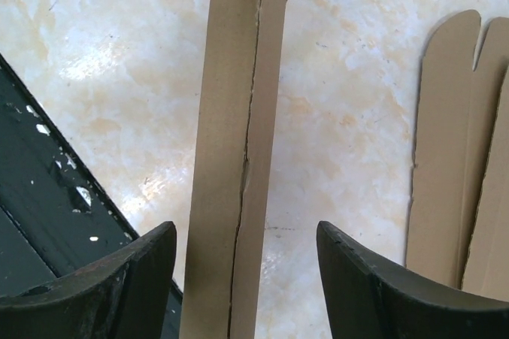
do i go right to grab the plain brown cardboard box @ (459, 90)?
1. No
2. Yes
2
